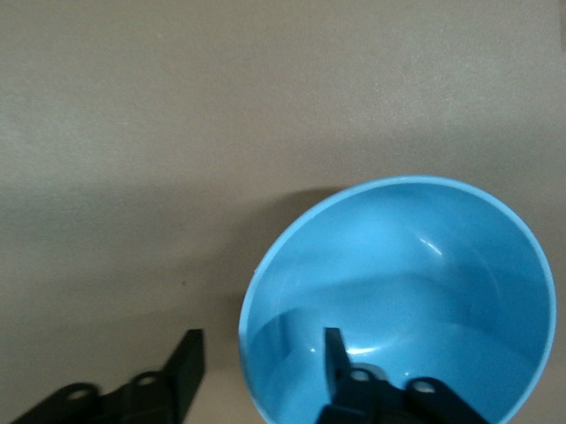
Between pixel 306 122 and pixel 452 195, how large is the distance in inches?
3.11

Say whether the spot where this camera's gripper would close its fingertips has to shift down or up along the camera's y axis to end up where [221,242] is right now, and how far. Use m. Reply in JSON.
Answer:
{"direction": "up", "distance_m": 0.048}

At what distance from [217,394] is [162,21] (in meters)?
0.203

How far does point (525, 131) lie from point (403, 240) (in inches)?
3.65

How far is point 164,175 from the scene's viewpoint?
0.579 ft

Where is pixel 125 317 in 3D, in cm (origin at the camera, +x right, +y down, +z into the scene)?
(-8.9, 5.6, 18.8)

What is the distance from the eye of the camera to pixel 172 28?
16.5 centimetres

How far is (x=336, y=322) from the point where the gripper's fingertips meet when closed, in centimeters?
4.4

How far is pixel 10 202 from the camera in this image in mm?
173

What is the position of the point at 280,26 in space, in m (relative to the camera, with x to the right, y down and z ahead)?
(-0.002, -0.094, 0.168)

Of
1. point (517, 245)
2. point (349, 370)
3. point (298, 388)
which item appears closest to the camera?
point (349, 370)

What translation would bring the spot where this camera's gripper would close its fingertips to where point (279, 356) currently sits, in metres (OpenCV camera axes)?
(0.007, 0.007, 0.004)

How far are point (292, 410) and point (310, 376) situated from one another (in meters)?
0.021

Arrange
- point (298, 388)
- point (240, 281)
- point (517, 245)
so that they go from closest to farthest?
point (517, 245), point (298, 388), point (240, 281)

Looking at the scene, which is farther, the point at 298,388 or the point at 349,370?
the point at 298,388

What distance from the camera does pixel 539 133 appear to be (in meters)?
0.187

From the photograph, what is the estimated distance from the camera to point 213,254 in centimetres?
18.5

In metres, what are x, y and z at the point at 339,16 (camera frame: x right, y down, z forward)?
(0.027, -0.099, 0.169)

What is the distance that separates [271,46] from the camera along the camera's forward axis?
6.67 inches

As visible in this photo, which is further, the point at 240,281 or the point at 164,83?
the point at 240,281

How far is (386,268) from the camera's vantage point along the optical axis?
183mm

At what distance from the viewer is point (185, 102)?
171 mm

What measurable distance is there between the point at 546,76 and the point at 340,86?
112mm

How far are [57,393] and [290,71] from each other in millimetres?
162

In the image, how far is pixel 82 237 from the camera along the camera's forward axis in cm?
17.9

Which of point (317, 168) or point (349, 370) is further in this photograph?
point (317, 168)

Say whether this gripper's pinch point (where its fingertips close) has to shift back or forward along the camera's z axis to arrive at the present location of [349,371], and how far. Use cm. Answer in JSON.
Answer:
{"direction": "back", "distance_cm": 4.7}
